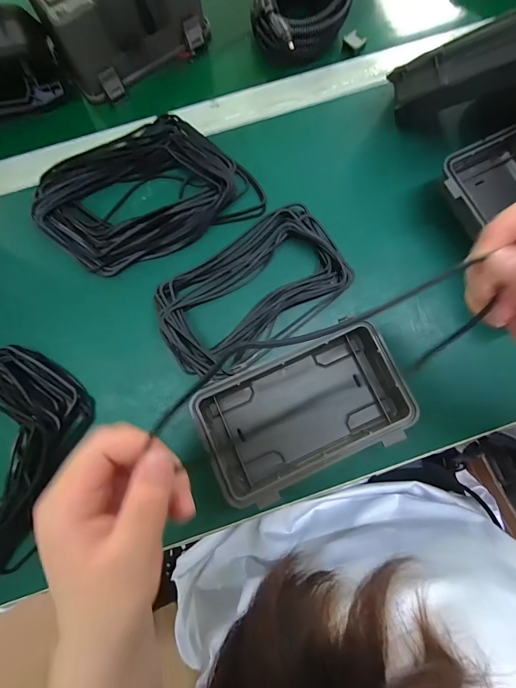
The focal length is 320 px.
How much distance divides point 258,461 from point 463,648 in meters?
0.170

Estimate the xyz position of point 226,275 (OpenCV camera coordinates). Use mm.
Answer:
(-33, -71, 337)

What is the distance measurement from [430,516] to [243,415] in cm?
21.6

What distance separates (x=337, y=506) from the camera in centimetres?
36.8

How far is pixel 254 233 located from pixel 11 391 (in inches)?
10.91

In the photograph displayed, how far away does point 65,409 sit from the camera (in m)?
0.307

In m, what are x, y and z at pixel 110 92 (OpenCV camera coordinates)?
(-0.166, -0.282, 0.365)

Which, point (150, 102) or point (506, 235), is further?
point (150, 102)

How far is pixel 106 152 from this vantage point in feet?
1.150

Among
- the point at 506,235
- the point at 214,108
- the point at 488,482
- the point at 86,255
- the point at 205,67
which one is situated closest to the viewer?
the point at 506,235

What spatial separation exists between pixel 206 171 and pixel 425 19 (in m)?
1.257

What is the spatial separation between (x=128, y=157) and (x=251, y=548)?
0.454m

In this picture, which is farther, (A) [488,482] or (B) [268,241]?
(A) [488,482]

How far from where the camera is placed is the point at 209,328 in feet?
1.057

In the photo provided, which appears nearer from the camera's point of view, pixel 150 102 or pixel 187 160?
pixel 187 160

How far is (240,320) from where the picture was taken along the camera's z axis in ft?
1.081

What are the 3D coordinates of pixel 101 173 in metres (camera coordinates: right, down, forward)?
(-0.167, -0.182, 0.347)

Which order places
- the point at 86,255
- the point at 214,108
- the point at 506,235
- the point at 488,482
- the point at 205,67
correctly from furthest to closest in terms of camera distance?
the point at 488,482
the point at 205,67
the point at 214,108
the point at 86,255
the point at 506,235

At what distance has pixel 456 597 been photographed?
0.205m

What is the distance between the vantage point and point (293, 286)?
0.331 meters

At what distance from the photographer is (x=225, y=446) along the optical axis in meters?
0.286

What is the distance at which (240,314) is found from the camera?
1.086ft

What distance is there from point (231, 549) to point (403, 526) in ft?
0.649
